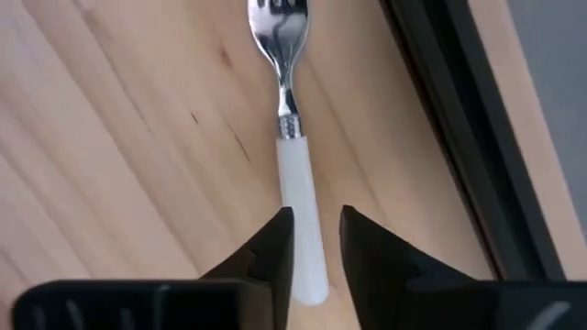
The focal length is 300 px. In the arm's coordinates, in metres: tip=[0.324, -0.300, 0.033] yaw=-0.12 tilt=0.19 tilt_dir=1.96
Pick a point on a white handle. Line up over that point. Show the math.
White handle: pixel (300, 206)
Where the gripper would land: (320, 198)
Offset right in the image ~ -0.009 m
Offset up in the image ~ -0.002 m
Image right, in the arm's axes = (cos(yaw), sin(yaw)) = (cos(-0.12), sin(-0.12)) = (0.993, -0.120)
Image up, in the arm's axes = (-sin(yaw), cos(yaw)) = (0.120, 0.993)
Move = offset right * image right + offset up * image up = -0.009 * (0.993, -0.120) + (-0.002) * (0.120, 0.993) = (-0.009, -0.001) m
Target = tip + move = (0.324, -0.300) + (-0.009, -0.001) = (0.315, -0.301) m
Length of the move = sqrt((-0.009)**2 + (-0.001)**2) = 0.009 m
Lined up already (within 0.02 m)? 0.009 < 0.02, so yes
